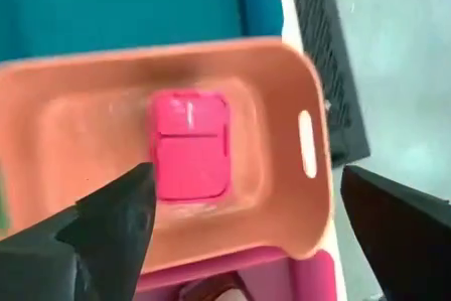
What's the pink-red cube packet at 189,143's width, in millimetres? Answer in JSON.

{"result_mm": 44}

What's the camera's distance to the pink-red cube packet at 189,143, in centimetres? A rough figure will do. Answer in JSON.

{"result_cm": 19}

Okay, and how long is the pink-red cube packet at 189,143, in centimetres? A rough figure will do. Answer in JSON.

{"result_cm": 6}

